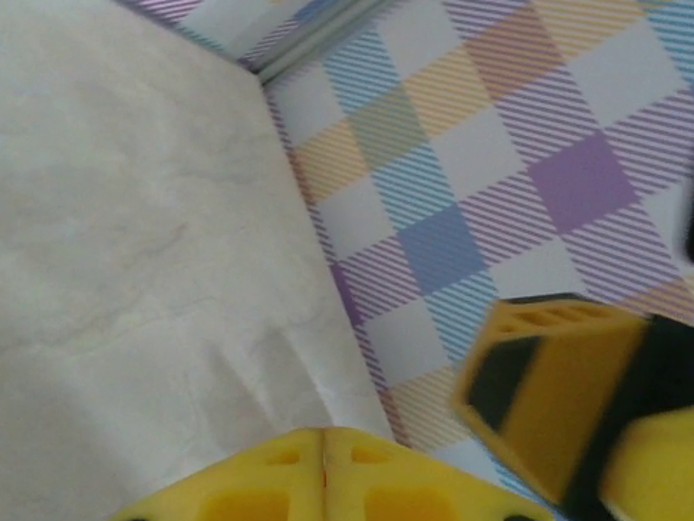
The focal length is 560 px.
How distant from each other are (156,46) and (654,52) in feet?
1.716

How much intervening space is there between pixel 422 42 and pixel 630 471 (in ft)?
2.261

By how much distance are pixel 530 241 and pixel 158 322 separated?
0.431 m

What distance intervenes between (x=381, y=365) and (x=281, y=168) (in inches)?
11.07

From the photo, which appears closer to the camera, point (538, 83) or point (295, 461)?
point (295, 461)

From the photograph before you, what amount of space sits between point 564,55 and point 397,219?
26.9cm

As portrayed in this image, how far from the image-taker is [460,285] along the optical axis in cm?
68.7

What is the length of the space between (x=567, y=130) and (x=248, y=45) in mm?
419

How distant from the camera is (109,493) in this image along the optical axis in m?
0.322

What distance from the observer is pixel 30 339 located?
12.53 inches

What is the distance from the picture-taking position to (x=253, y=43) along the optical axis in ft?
2.446

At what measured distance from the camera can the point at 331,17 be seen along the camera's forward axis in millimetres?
736

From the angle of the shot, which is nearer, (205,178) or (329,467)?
(329,467)

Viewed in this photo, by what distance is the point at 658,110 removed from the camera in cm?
59.7

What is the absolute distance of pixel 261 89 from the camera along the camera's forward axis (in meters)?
0.746

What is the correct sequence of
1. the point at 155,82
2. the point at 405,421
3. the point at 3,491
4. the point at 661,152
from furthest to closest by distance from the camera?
the point at 405,421 → the point at 661,152 → the point at 155,82 → the point at 3,491

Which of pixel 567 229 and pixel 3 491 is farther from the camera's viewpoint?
pixel 567 229

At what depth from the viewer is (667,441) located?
0.313ft

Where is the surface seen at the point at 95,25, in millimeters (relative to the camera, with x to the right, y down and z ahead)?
(-230, -215, 493)

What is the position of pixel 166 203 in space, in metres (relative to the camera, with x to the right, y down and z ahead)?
(-0.156, -0.049, 0.476)

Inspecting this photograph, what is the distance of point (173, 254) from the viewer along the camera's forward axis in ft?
1.499

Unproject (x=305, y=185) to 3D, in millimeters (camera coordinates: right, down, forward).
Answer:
(-59, -105, 783)

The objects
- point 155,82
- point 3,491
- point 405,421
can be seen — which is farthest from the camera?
point 405,421
